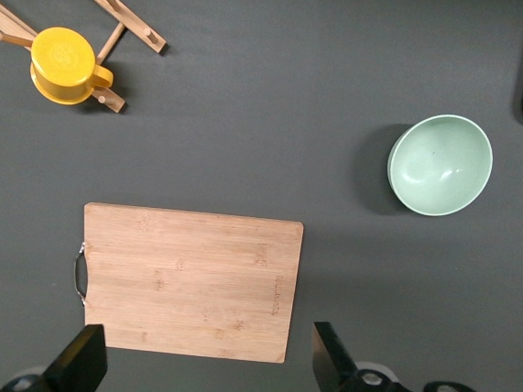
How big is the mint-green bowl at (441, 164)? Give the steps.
True span: about 13.2 cm
Opposite edges: (416, 123), (465, 206)
Span in the image = sqrt((465 - 416)^2 + (206 - 123)^2) = 96 px
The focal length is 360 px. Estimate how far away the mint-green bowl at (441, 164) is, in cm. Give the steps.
Distance from the camera = focal length * true span / span in the image = 360 * 13.2 / 96 = 49.5 cm
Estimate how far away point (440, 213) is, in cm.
49.0
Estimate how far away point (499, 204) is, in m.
0.536
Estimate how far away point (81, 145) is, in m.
0.528
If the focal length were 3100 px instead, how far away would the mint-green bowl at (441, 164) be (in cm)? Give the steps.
Distance from the camera = focal length * true span / span in the image = 3100 * 13.2 / 96 = 426.2 cm
